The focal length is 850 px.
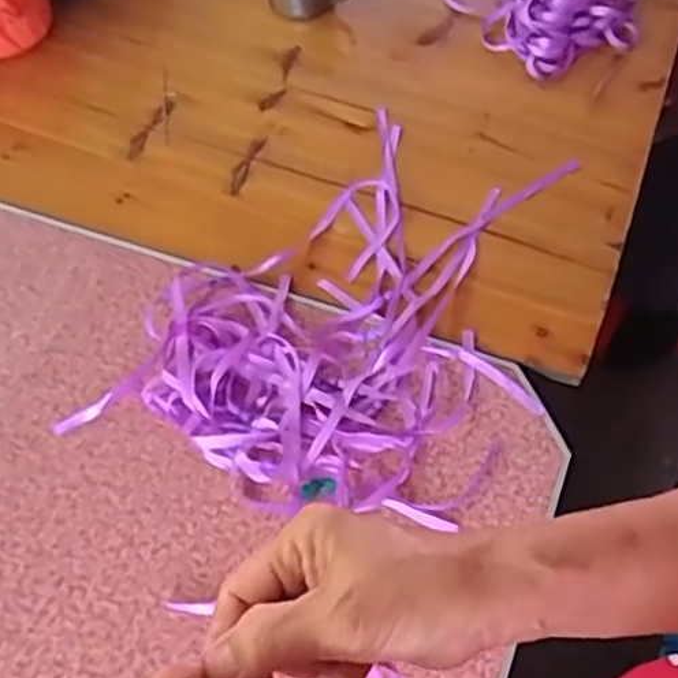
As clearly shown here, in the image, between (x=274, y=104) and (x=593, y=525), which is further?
(x=274, y=104)

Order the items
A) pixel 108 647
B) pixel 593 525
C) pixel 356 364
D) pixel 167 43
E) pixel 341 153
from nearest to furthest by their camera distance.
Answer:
pixel 593 525 < pixel 108 647 < pixel 356 364 < pixel 341 153 < pixel 167 43

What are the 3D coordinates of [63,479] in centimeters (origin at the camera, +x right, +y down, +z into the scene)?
(-21.8, 11.3, 71.9)

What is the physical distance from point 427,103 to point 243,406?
0.396m

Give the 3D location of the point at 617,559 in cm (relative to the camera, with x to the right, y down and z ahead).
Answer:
(11.7, 9.3, 34.3)

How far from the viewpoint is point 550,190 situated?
832 mm

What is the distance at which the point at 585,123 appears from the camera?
87.9 cm

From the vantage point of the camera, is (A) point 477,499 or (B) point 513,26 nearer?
(A) point 477,499

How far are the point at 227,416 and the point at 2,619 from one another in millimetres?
220

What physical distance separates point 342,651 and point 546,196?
0.610 metres

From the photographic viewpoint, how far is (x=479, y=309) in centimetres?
77.0

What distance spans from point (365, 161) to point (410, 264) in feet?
0.421

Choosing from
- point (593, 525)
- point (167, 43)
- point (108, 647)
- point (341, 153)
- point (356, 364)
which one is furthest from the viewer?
point (167, 43)

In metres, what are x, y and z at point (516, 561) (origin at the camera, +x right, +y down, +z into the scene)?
(0.072, 0.089, 0.333)

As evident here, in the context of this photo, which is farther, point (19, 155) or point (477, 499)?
point (19, 155)

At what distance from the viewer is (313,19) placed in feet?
3.228

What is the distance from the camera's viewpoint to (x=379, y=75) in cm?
92.4

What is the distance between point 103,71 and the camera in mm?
949

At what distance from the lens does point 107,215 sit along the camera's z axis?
859 mm

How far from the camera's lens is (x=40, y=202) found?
0.872 m

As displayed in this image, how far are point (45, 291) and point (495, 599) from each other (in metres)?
0.600

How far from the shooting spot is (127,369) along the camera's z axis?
0.765 metres

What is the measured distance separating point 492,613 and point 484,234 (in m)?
0.531
